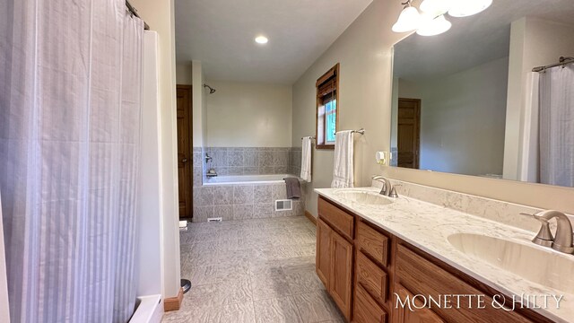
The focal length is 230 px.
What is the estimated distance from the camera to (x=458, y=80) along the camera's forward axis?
4.28ft

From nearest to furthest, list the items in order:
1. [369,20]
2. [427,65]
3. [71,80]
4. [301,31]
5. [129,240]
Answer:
[71,80] < [129,240] < [427,65] < [369,20] < [301,31]

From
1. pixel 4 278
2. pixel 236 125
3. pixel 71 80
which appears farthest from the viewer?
pixel 236 125

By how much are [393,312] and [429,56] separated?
1549mm

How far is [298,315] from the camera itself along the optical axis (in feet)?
5.20

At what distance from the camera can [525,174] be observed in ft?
3.31

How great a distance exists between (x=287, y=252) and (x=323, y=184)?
1.04 metres

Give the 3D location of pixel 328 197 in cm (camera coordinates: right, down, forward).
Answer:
(30, 26, 162)

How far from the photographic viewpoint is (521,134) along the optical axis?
103cm

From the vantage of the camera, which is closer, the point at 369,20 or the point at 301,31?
the point at 369,20

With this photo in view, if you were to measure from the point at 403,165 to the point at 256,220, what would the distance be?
8.41 ft

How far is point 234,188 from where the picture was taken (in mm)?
3637

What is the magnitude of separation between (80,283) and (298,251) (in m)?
2.03

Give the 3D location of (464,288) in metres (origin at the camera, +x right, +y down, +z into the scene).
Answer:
(0.53, 0.38, 0.68)

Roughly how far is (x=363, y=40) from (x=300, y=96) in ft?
6.81

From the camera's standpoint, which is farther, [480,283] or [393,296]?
[393,296]

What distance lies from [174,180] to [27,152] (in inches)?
39.0

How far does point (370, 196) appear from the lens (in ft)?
5.68

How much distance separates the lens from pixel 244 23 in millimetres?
2316

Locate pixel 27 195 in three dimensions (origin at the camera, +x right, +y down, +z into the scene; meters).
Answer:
(-0.76, 0.10, 0.66)

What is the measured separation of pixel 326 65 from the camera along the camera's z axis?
2.98 metres

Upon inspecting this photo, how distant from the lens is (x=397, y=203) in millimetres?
1447

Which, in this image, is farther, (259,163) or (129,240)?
(259,163)
